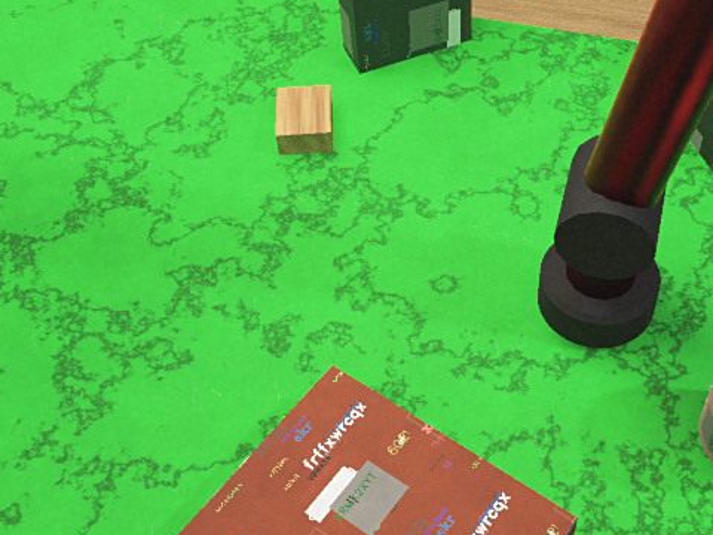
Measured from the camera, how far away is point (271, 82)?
86.3cm

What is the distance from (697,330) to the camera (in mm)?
683

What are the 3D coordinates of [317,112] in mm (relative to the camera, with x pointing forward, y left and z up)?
(805, 30, 119)

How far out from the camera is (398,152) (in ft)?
2.638

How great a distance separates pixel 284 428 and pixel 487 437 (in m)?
0.128

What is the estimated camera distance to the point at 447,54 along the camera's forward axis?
0.870m

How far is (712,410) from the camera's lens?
1.957 feet

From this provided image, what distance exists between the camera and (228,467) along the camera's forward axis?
25.60 inches

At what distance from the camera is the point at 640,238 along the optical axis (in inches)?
23.26

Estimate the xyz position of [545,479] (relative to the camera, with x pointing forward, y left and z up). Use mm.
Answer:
(627, -114, -128)

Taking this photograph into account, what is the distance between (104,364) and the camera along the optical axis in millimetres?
704

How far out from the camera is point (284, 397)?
0.677 metres

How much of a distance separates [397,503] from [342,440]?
0.050 meters

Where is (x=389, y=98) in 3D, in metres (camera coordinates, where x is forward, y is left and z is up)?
(0.841, -0.027, 0.136)
